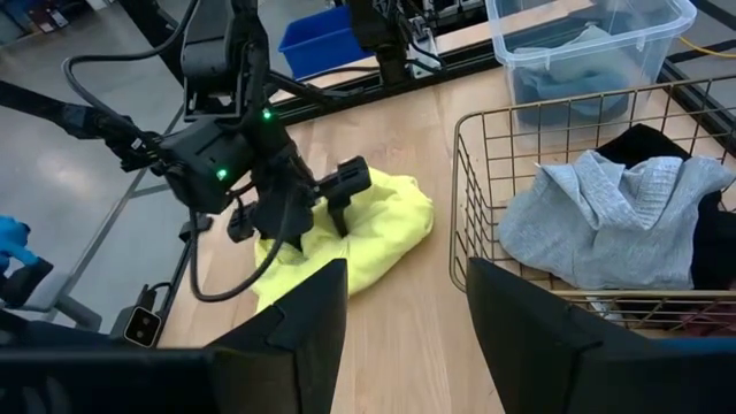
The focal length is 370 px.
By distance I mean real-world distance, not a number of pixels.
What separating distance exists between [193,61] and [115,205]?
2755 mm

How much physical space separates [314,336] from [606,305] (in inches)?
13.75

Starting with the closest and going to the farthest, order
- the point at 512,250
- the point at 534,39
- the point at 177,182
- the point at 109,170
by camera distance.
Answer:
the point at 177,182 < the point at 512,250 < the point at 534,39 < the point at 109,170

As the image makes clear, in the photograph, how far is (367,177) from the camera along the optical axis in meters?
0.42

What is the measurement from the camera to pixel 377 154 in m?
0.62

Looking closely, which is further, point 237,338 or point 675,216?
point 675,216

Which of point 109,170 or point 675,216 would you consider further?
point 109,170

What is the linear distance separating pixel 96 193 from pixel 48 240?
44.3cm

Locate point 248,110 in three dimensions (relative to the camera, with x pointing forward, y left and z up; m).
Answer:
(0.349, 0.114, 0.092)

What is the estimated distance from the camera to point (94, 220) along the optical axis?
99.69 inches

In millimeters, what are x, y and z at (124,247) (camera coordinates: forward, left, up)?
(2232, 1483, -237)

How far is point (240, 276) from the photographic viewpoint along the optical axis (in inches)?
20.83

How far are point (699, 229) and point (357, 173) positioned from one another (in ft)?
1.02

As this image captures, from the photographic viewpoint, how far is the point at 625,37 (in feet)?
1.21

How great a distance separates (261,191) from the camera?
395 millimetres

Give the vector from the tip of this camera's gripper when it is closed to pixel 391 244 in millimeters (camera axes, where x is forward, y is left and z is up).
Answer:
(328, -15, -23)

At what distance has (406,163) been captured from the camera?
0.58 metres

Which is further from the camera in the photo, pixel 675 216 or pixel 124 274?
pixel 124 274

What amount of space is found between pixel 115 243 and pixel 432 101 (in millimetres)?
2381

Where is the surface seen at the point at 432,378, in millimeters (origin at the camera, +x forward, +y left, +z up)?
(358, -61, -164)

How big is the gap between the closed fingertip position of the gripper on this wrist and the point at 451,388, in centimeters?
28.9

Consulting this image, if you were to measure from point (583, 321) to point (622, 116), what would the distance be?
523mm

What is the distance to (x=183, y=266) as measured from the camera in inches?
23.07

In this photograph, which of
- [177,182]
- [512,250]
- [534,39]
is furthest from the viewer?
[534,39]

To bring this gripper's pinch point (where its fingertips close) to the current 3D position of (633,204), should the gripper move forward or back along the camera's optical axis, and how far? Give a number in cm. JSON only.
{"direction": "forward", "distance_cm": 19.4}

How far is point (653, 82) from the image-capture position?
16.51 inches

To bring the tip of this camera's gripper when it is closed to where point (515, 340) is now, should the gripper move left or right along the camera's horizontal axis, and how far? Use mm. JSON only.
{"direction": "right", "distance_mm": 20}
